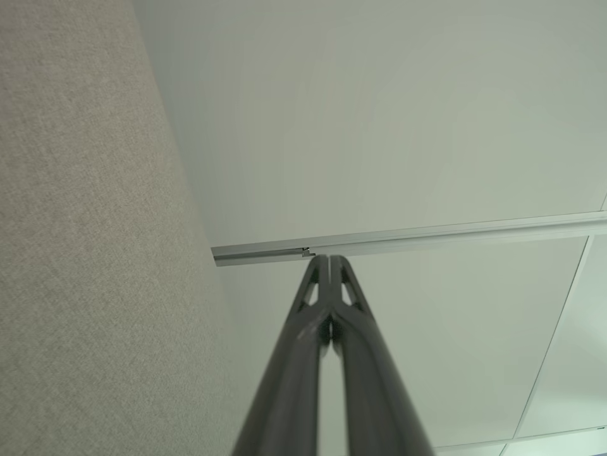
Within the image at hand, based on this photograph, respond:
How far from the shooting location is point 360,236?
73.5 centimetres

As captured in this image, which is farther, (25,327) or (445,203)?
(445,203)

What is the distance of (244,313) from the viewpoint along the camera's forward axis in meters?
0.860

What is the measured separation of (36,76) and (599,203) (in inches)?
37.91

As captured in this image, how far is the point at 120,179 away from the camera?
25.4 centimetres

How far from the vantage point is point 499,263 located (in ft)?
2.476

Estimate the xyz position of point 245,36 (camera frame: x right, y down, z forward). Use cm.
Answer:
(-10.3, -33.7, 54.6)

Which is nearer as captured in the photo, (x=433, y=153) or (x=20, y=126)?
(x=20, y=126)

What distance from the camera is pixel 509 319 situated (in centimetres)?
84.2

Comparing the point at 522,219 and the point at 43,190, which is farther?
the point at 522,219

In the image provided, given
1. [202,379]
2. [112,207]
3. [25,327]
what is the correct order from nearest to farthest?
[25,327]
[112,207]
[202,379]

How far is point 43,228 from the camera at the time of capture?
182 millimetres

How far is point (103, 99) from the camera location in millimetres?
243

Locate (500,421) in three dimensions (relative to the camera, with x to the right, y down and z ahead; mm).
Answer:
(733, 726, 1090)

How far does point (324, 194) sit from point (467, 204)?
0.331m

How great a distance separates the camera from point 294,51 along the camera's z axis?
1.813 ft

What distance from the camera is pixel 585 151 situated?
0.577 metres

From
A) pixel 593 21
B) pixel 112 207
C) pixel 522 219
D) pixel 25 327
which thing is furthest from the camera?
pixel 522 219

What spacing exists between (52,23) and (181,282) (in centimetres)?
23.2

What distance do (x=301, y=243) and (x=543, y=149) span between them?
0.570 m

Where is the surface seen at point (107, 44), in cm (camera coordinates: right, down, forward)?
(-15.9, -14.8, 25.7)

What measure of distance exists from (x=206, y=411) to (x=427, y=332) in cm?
71.4

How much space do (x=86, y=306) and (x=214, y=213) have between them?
0.520 meters
